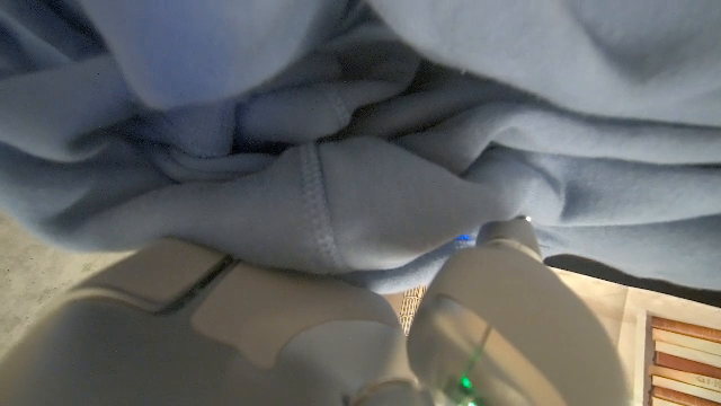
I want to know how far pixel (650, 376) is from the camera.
17.3 in
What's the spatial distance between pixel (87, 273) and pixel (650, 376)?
36.2 in
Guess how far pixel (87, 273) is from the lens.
13.8 in
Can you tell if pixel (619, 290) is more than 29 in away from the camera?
Nope
